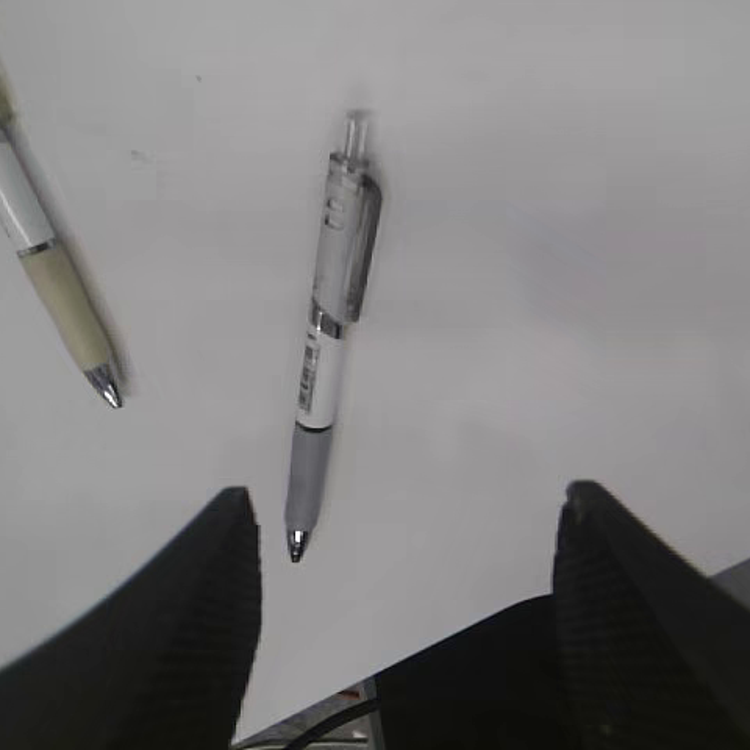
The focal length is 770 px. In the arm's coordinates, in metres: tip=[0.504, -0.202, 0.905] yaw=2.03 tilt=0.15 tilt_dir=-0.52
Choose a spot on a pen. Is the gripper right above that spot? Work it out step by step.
Pen: at (352, 203)
Going straight down, the gripper lands at: (444, 241)
Offset right in the image: about -0.025 m
Offset up in the image: about 0.013 m
Image right, in the arm's axes = (cos(yaw), sin(yaw)) = (cos(2.03), sin(2.03)) = (-0.443, 0.896)
Image up, in the arm's axes = (-sin(yaw), cos(yaw)) = (-0.896, -0.443)
Move = offset right * image right + offset up * image up = -0.025 * (-0.443, 0.896) + 0.013 * (-0.896, -0.443) = (-0.001, -0.028) m
New position = tip + move = (0.504, -0.202) + (-0.001, -0.028) = (0.503, -0.230) m
Length of the move = sqrt((-0.001)^2 + (-0.028)^2) = 0.028 m
Lined up (within 0.02 m)? 0.028 >= 0.02, so no
